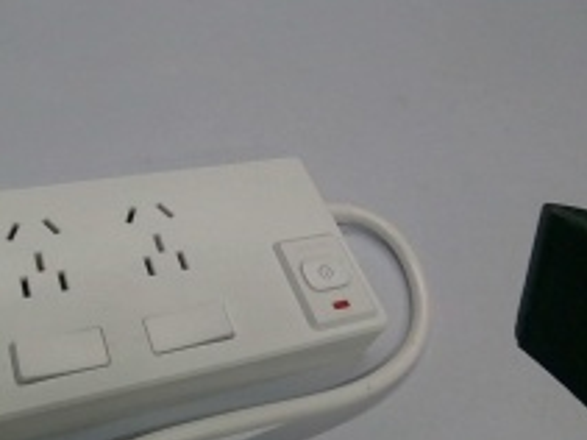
300 mm — is point (479, 57) closer than that to the camera?
Answer:
Nope.
In this picture, how far from the camera is point (552, 249)? (Unit: mm)
Answer:
93 mm.
Can you tell me which is farther away, point (9, 318) or the pale table near (223, 40)?
Answer:
The pale table near (223, 40).
camera to the white power strip near (57, 291) distance pls
(Unit: mm)
Answer:
194 mm.
Next: point (176, 135) or point (107, 254), which is closer to the camera?
Answer:
Point (107, 254).
depth check: point (563, 338) beyond point (496, 374)?
Answer:
Nope.
From the pale table near (223, 40), how far is point (563, 338)? (Unit: mm)
Answer:
293 mm.
Could you work out the distance between the white power strip near (57, 291) and point (107, 254)? (Unit: mm)
Answer:
23 mm.
